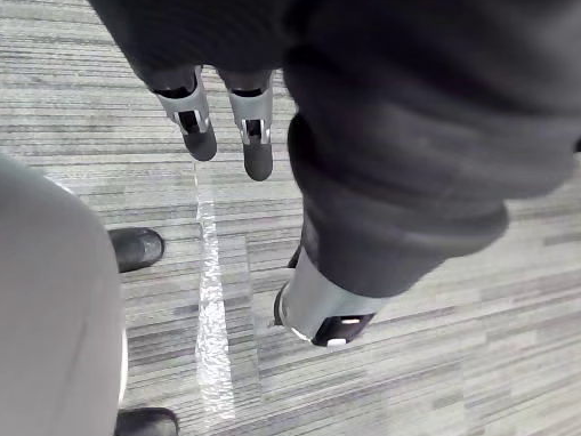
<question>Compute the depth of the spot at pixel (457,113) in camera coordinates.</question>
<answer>4.8 cm.</answer>
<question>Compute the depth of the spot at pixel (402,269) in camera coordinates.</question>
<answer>7.6 cm.</answer>
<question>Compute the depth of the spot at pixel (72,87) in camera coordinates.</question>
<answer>53.0 cm.</answer>
